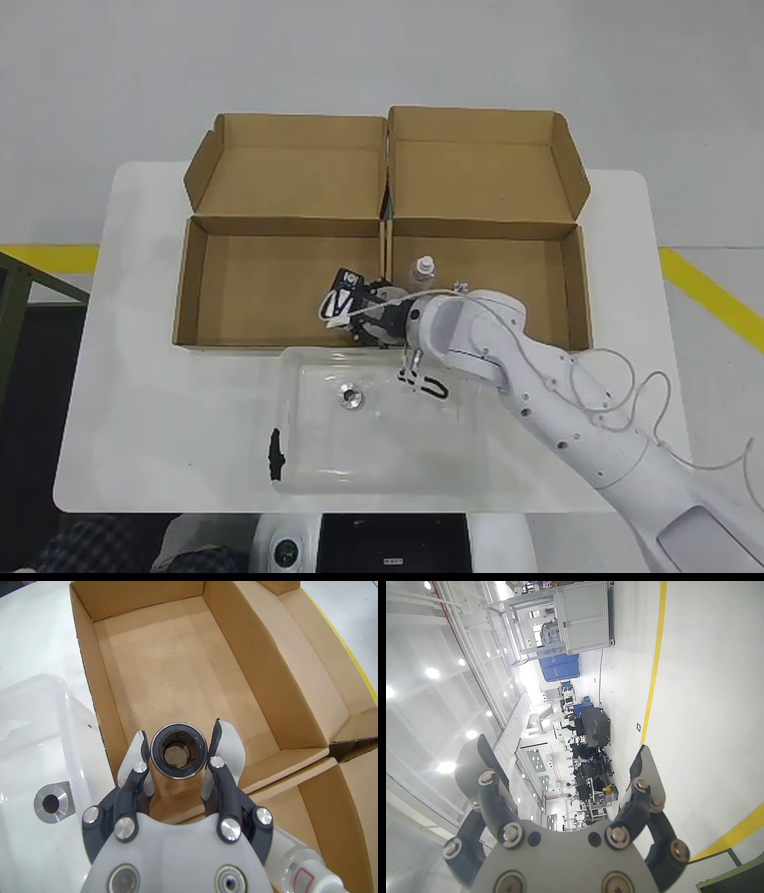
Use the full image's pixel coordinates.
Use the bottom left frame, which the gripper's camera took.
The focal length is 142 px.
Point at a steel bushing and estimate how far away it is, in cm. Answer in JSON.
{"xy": [52, 802], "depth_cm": 13.3}
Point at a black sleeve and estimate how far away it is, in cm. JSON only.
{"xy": [178, 772], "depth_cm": 11.6}
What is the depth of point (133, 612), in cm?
23.3
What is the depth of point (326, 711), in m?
0.154
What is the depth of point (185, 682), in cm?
21.3
